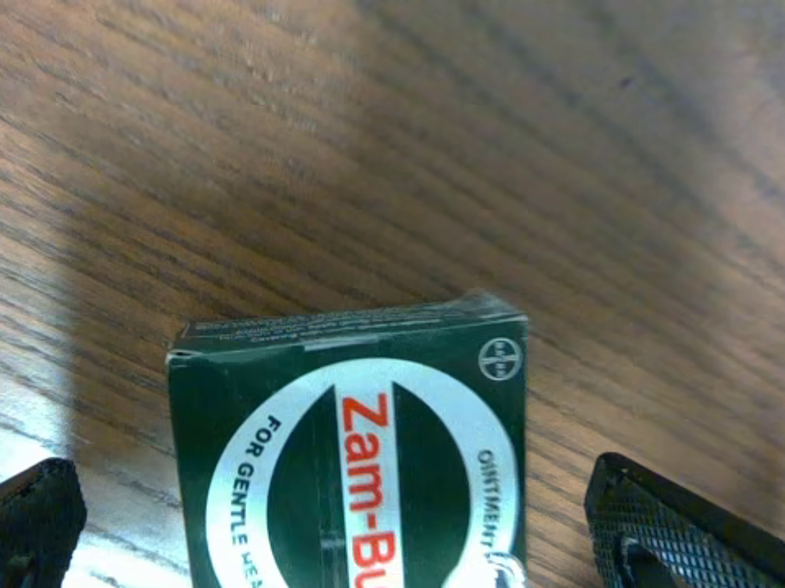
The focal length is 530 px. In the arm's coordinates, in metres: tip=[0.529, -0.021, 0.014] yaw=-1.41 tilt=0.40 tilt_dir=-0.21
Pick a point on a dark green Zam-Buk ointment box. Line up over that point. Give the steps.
Dark green Zam-Buk ointment box: pixel (348, 411)
Where the gripper would land: (317, 484)
Offset right in the image ≈ 0.004 m
Offset up in the image ≈ 0.014 m
Image right, in the arm's axes = (cos(yaw), sin(yaw)) = (cos(-1.41), sin(-1.41)) = (0.160, -0.987)
Image up, in the arm's axes = (-sin(yaw), cos(yaw)) = (0.987, 0.160)
Move = offset right × image right + offset up × image up = 0.004 × (0.160, -0.987) + 0.014 × (0.987, 0.160) = (0.014, -0.002) m
Goal = tip + move = (0.529, -0.021) + (0.014, -0.002) = (0.543, -0.023) m
Distance to move = √(0.014² + (-0.002)²) = 0.014 m
Lined up before the move (within 0.02 m)? 0.014 < 0.02, so yes
